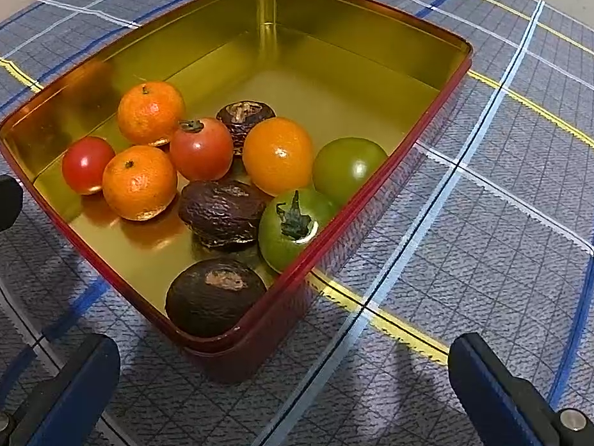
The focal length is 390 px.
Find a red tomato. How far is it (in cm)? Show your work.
Position in the image: (203, 144)
Edge pixels: (169, 149), (232, 149)
Apparent size = 232 - 169 = 63 px
True size ≈ 3.1 cm
Depth = focal length * true size / apparent size = 390 * 3.1 / 63 = 19.2 cm
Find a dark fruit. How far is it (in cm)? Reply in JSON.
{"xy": [210, 297], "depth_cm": 14.2}
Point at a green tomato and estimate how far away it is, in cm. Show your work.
Position in the image: (295, 216)
Edge pixels: (261, 253), (318, 192)
Apparent size = sqrt((318 - 261)^2 + (253 - 192)^2) = 83 px
True size ≈ 3.4 cm
Depth = focal length * true size / apparent size = 390 * 3.4 / 83 = 16.0 cm
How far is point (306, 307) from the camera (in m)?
0.159
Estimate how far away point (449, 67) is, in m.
0.233
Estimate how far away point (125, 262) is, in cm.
17.7
